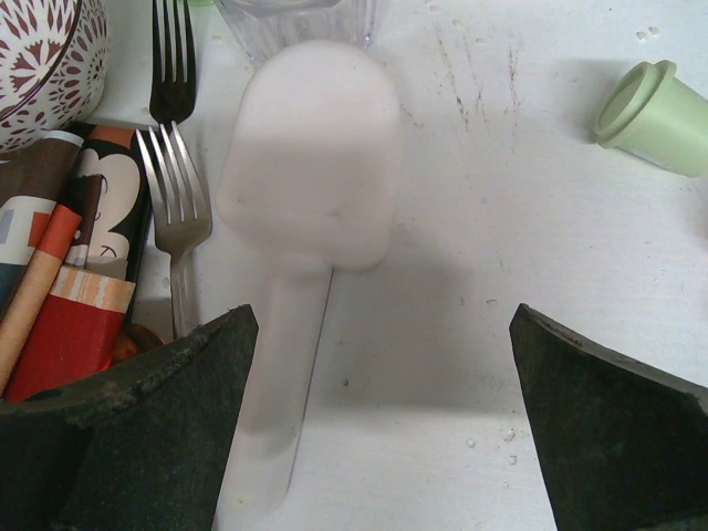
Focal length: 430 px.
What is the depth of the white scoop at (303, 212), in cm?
16.5
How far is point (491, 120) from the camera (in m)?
0.198
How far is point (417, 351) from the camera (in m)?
0.176
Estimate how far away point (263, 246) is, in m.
0.179
